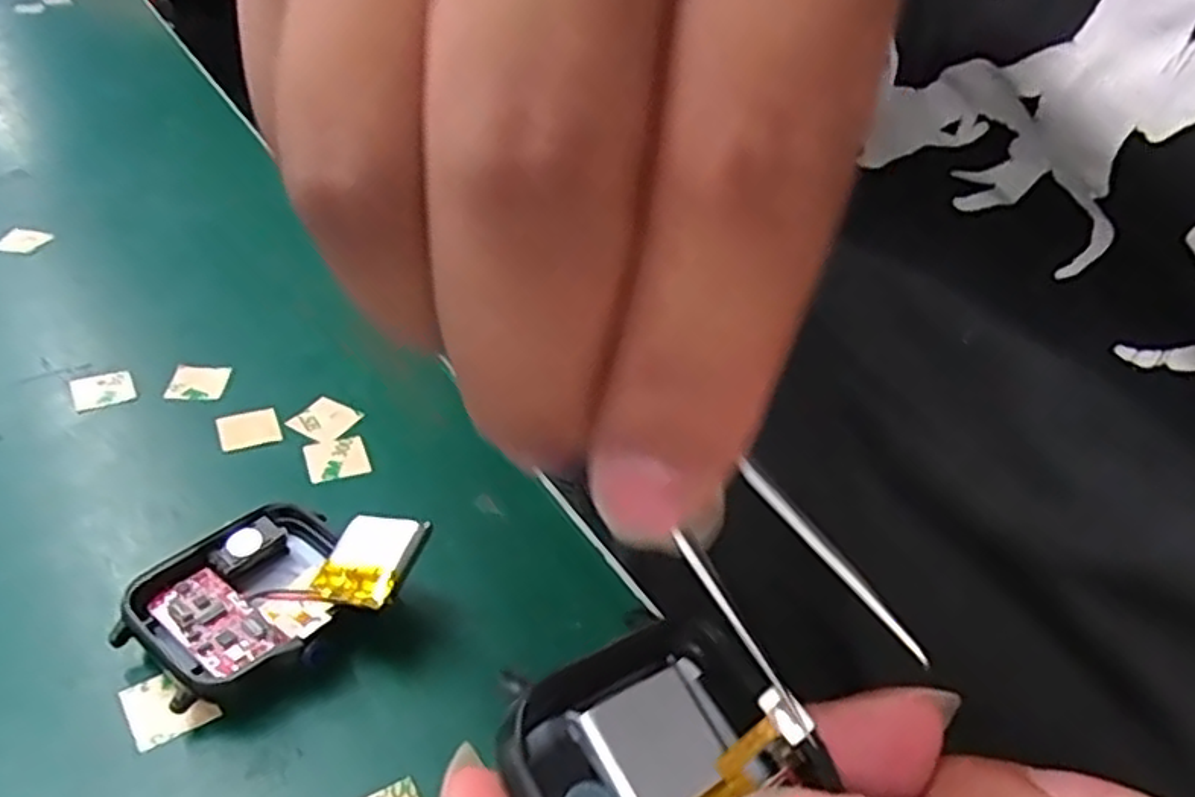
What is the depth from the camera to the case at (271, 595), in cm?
17.8
